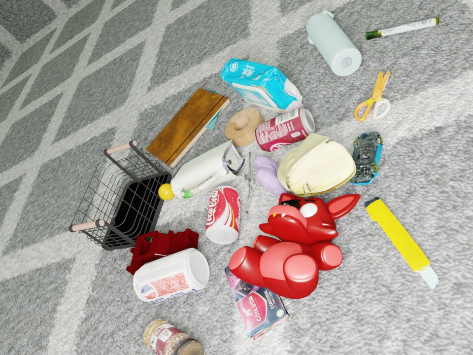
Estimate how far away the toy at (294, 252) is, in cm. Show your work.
Edge pixels: (359, 194), (277, 294)
Real size ≈ 20.7 cm
Apparent size = √((359 − 277)² + (294 − 194)²) = 129 px
Focal length ≈ 450 px
Depth = focal length × real size ÷ apparent size = 450 × 20.7 ÷ 129 = 72.2 cm
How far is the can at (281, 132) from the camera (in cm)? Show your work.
Edge pixels: (256, 140), (313, 119)
Real size ≈ 12.6 cm
Apparent size = √((313 − 256)² + (140 − 119)²) = 61 px
Depth = focal length × real size ÷ apparent size = 450 × 12.6 ÷ 61 = 93.0 cm
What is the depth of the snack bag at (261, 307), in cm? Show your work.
Edge pixels: (228, 266), (255, 339)
Real size ≈ 13.1 cm
Apparent size = √((255 − 228)² + (339 − 266)²) = 78 px
Depth = focal length × real size ÷ apparent size = 450 × 13.1 ÷ 78 = 75.6 cm
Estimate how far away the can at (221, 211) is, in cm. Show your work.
Edge pixels: (226, 186), (221, 244)
Real size ≈ 11.5 cm
Apparent size = √((226 − 221)² + (244 − 186)²) = 58 px
Depth = focal length × real size ÷ apparent size = 450 × 11.5 ÷ 58 = 89.2 cm
